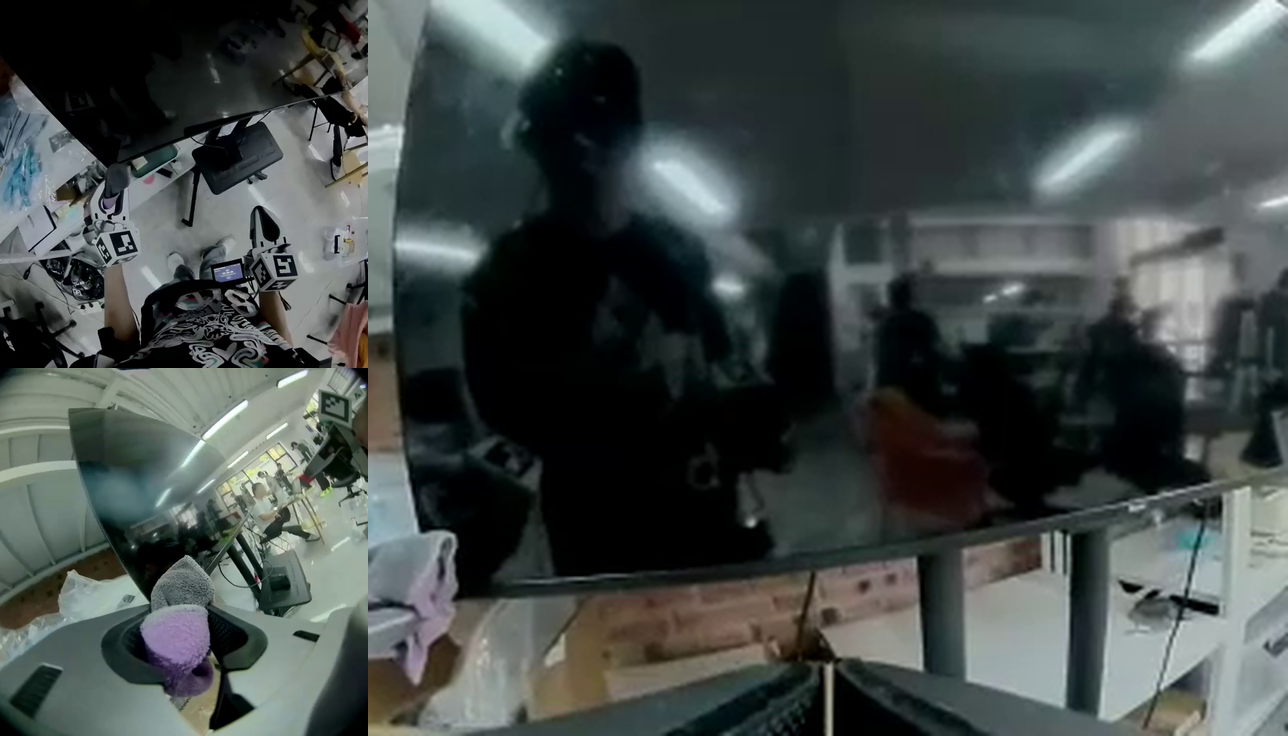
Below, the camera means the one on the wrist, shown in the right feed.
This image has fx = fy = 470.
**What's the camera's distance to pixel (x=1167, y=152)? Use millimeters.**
Close to 418 mm.

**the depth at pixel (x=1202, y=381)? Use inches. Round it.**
Roughly 16 in from the viewpoint.

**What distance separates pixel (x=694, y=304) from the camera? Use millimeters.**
About 345 mm.

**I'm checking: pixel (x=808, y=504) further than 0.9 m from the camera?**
No

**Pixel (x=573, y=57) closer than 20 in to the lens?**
Yes

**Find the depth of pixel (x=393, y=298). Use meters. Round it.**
It's about 0.31 m away.

